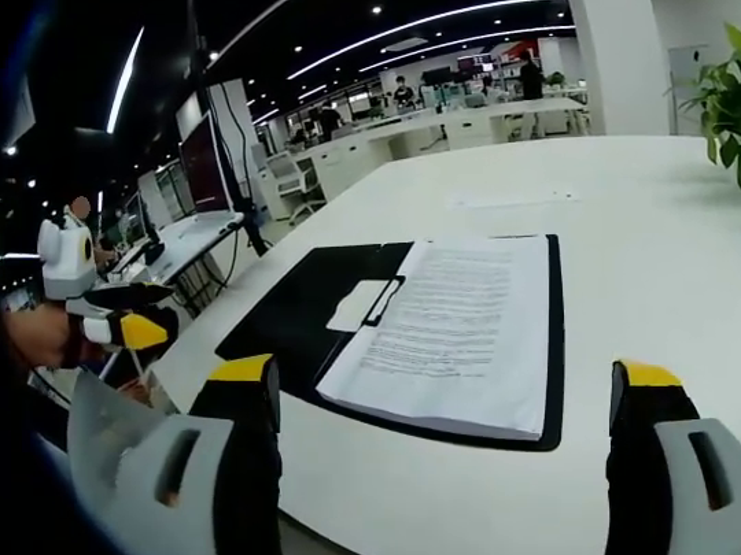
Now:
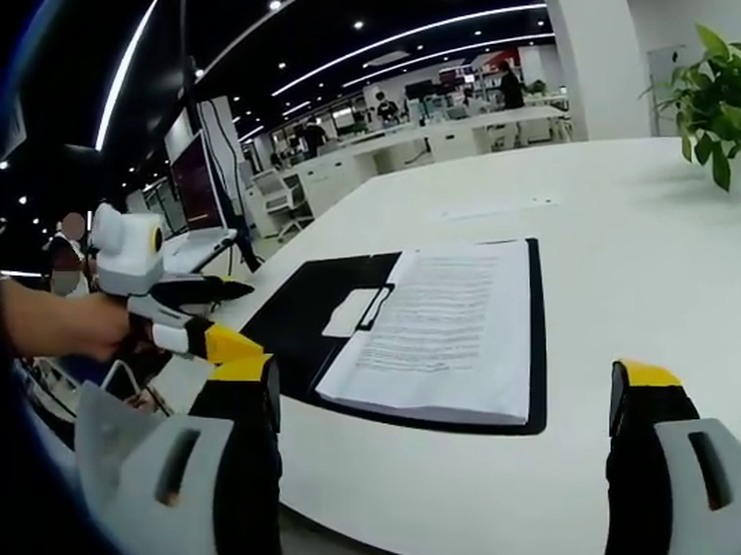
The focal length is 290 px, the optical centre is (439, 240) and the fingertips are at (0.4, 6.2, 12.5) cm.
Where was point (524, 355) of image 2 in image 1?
[541, 364]
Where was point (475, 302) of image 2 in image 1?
[490, 301]
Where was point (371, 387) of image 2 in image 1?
[375, 389]
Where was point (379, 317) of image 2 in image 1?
[387, 312]
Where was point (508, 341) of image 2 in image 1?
[524, 347]
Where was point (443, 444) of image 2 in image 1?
[450, 457]
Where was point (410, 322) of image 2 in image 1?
[420, 320]
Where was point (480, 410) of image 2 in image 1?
[492, 423]
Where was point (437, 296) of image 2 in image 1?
[449, 293]
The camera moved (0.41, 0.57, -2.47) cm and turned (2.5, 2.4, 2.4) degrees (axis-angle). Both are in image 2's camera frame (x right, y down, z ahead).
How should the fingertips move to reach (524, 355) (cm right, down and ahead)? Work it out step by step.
In image 1: (541, 364)
Lens distortion: too large to triangulate
Depth by eye ≈ 24.7 cm
Right of the camera ≈ 8.0 cm
Down from the camera ≈ 10.8 cm
Offset = (right, down, depth) - fingertips = (8.0, 10.8, 24.7) - (0.4, 6.2, 12.5) = (7.6, 4.6, 12.2) cm
Would the fingertips close on that exact spot? no
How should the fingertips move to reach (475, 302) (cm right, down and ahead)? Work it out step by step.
In image 1: (490, 301)
Lens distortion: small
With the camera's turn undone = (490, 301) rotated by (-2.5, -2.4, -2.4) degrees = (481, 312)
Shift in y = 312 - 302 = 10 px
Pixels from centre = 312 - 240 = 72 px
Depth = (focal length × move down - pixels from centre × move ahead) / shift = (290 × 0.57 - 72 × (-2.47)) / 10 = (165.3 - (-177.84)) / 10 = 343.14 / 10 = 34.3 cm
Right of the camera ≈ 4.4 cm
Down from the camera ≈ 7.5 cm
Offset = (right, down, depth) - fingertips = (4.4, 7.5, 34.3) - (0.4, 6.2, 12.5) = (4.0, 1.3, 21.8) cm
Would the fingertips close on that exact spot? no
